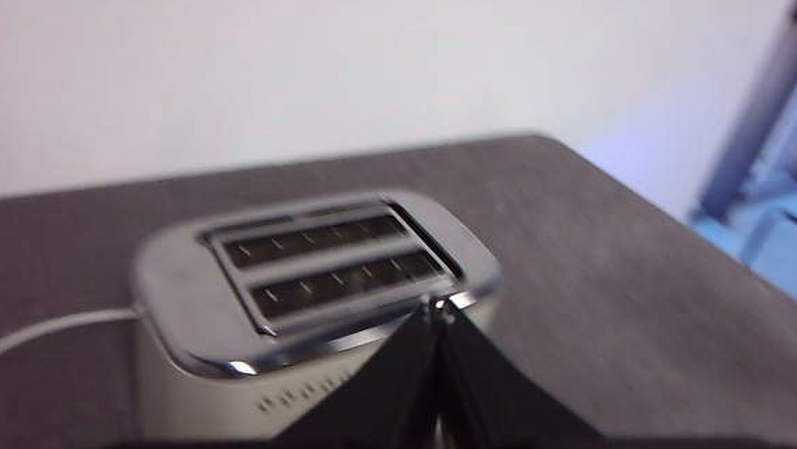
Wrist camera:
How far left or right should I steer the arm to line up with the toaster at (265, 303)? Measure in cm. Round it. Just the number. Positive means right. -11
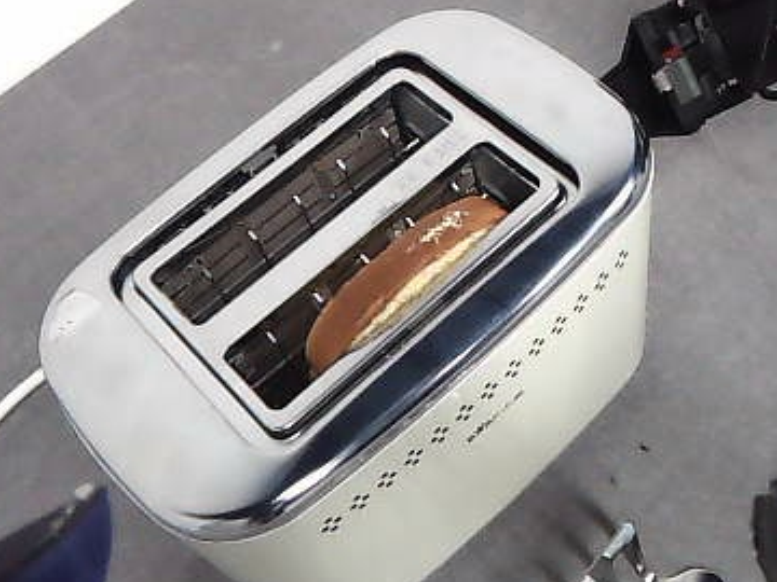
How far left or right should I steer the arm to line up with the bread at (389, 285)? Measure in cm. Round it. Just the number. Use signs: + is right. -2
